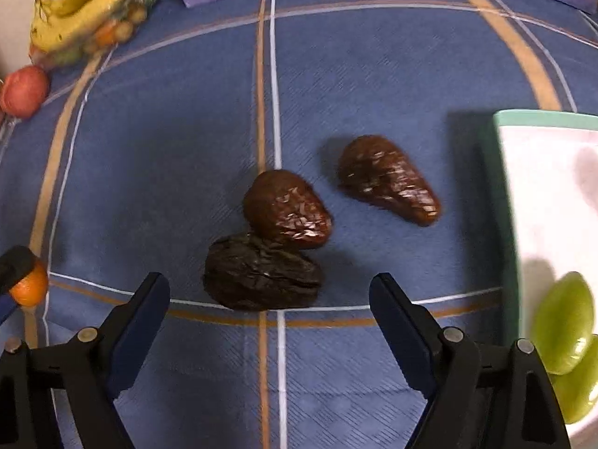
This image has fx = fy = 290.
- Imagine showing someone this image flipped left-to-right; which object would they see farther right, the dark wrinkled fruit near 282,207 or the wrinkled dark-brown date-like fruit near 375,171?
(A) the wrinkled dark-brown date-like fruit
(B) the dark wrinkled fruit
- (B) the dark wrinkled fruit
- If this photo were rotated 90 degrees counterclockwise, would the wrinkled dark-brown date-like fruit near 375,171 be above or below the dark wrinkled fruit near 282,207?
(A) below
(B) above
- (B) above
